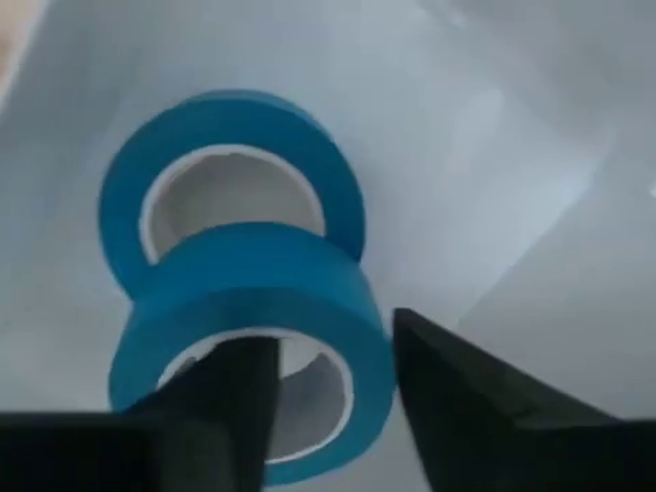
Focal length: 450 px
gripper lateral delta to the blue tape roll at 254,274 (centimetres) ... 1.8 to the left
